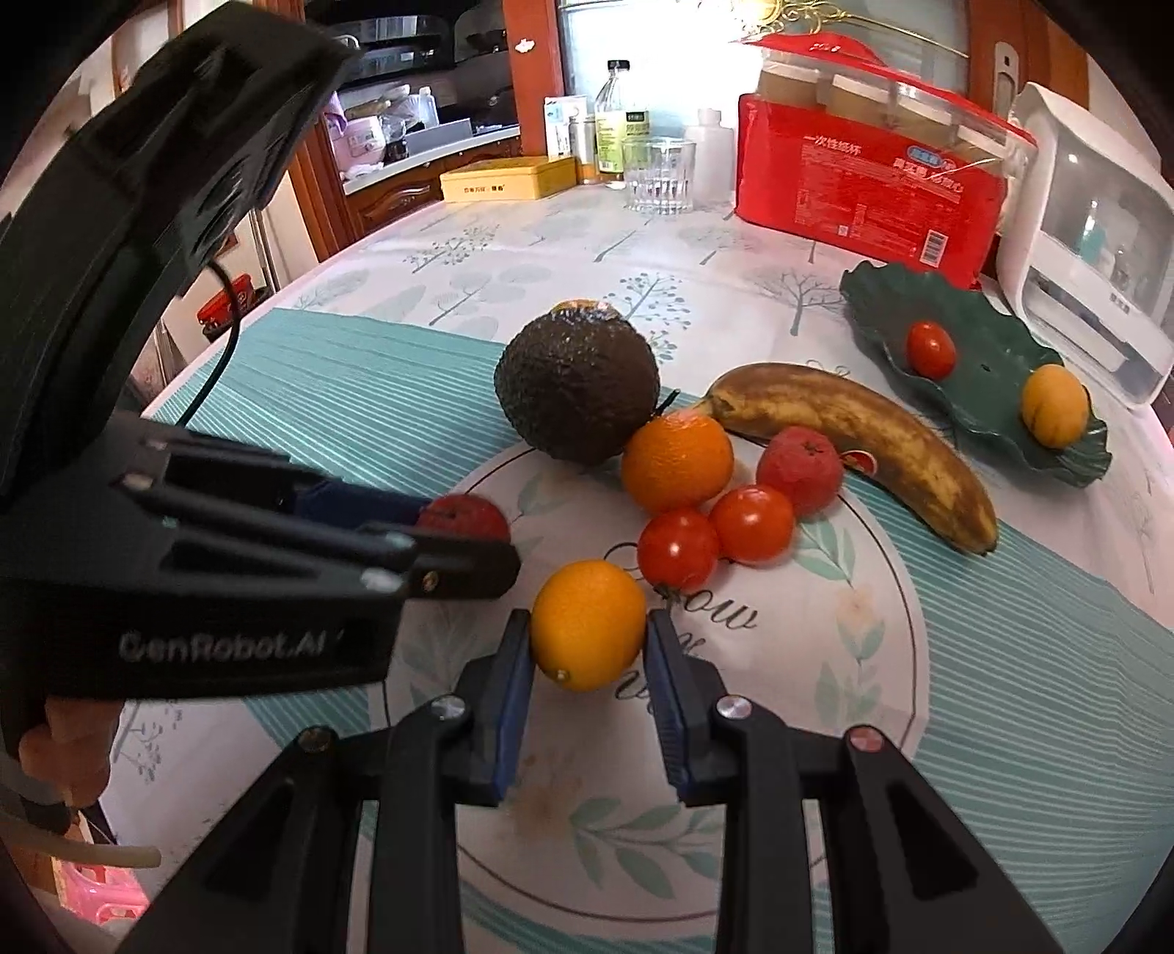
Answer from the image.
Between the green leaf plate at column 890, row 289 and the orange at column 679, row 461, the one that comes first in depth is the orange.
Between the dark avocado at column 577, row 382 and the yellow fruit at column 588, row 610, the one that comes first in depth is the yellow fruit.
The yellow fruit at column 588, row 610 has a width of 3 cm.
